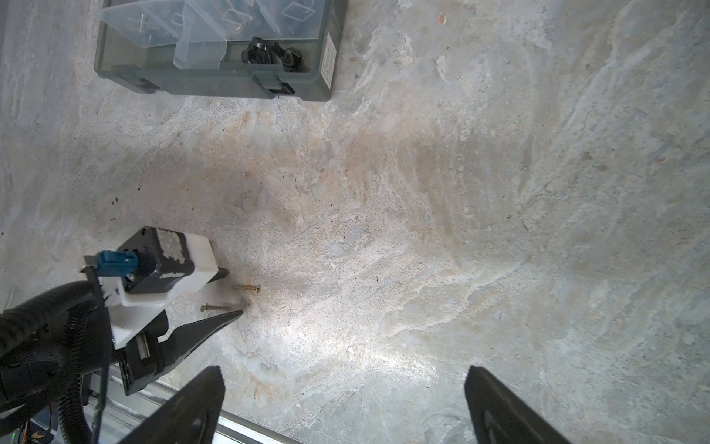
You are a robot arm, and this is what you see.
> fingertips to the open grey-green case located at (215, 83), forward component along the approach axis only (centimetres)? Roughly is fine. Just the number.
25
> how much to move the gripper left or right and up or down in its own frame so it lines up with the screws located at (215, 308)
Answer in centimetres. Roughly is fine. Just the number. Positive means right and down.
[-15, 11]
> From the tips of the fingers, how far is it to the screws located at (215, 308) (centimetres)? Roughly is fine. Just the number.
25
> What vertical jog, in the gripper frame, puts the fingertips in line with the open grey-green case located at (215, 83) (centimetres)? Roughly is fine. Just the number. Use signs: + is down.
-11
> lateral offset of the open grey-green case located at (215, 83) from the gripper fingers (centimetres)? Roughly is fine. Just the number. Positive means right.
-13
